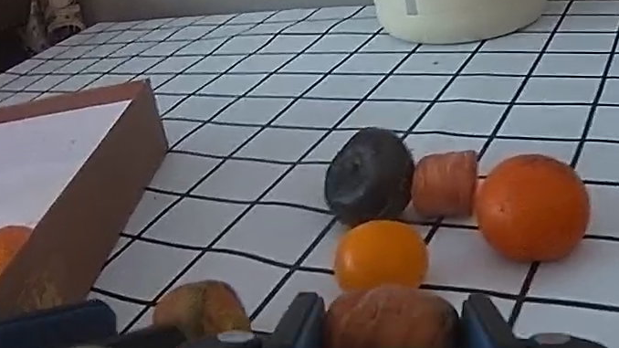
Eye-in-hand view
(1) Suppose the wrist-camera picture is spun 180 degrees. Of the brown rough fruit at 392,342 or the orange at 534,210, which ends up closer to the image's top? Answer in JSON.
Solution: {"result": "the brown rough fruit"}
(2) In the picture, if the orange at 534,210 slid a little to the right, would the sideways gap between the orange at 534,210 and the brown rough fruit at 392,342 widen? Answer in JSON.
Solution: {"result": "yes"}
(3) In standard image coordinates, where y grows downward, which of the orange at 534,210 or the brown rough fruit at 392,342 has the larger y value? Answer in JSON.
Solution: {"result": "the brown rough fruit"}
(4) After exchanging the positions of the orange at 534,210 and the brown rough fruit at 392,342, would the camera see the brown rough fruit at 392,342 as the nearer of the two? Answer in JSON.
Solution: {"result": "no"}
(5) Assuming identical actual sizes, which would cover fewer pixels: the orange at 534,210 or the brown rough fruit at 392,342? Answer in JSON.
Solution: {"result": "the orange"}
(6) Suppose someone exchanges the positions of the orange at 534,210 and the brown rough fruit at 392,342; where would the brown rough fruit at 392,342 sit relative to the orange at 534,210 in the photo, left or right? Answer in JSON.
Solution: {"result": "right"}
